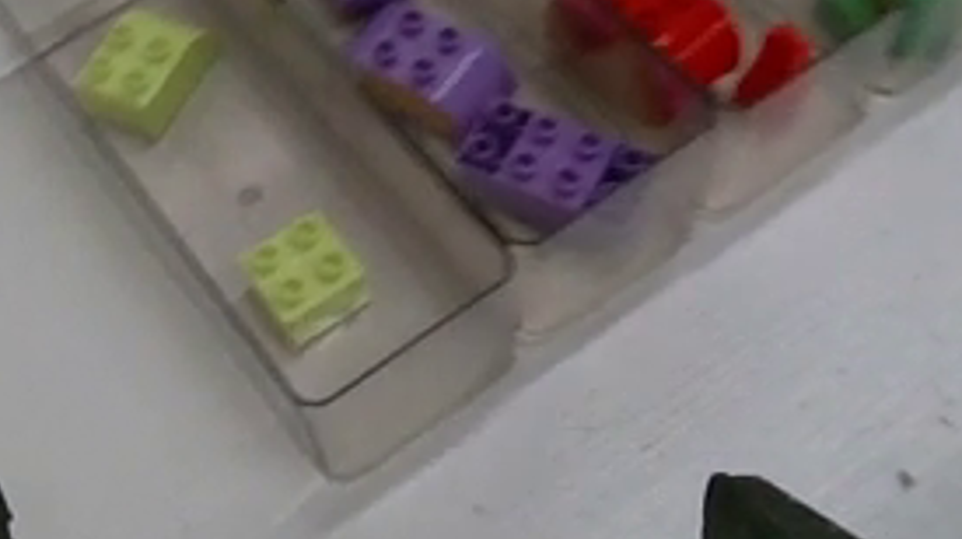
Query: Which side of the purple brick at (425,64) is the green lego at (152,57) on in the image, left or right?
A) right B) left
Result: B
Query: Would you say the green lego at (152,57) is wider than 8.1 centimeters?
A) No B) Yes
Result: A
